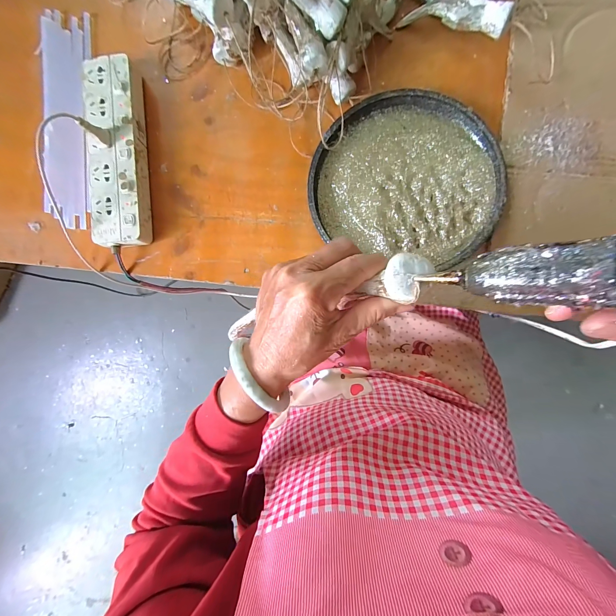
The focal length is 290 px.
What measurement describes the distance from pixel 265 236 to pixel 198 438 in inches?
10.17

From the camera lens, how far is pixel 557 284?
0.122m

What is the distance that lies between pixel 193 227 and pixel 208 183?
6.6 cm

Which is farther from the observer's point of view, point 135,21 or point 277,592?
point 135,21

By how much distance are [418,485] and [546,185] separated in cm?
37.3

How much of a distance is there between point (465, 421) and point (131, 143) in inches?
22.68

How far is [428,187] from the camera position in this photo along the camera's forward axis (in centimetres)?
36.2

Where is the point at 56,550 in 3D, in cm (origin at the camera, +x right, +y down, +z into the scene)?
(-93.8, 90.4, 106.4)

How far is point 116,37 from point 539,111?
0.593m

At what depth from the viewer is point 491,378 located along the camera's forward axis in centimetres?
44.4

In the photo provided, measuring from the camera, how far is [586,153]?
1.119 feet

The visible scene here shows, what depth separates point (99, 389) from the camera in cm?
104.9

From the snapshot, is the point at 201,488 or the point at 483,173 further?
the point at 483,173

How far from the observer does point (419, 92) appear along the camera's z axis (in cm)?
35.3

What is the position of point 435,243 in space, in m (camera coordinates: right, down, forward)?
(0.160, -0.081, 0.358)

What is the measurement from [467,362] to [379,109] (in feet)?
1.226

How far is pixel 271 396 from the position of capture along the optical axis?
218 millimetres

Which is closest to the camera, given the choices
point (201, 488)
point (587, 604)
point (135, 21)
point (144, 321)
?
point (587, 604)

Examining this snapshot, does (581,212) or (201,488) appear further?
(581,212)

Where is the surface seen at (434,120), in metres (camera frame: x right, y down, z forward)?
(0.163, -0.241, 0.367)

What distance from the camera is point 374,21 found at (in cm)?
35.2

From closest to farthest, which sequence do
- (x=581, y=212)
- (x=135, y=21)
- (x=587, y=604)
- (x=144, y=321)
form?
(x=587, y=604) → (x=581, y=212) → (x=135, y=21) → (x=144, y=321)

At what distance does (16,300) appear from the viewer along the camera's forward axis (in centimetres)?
112.1
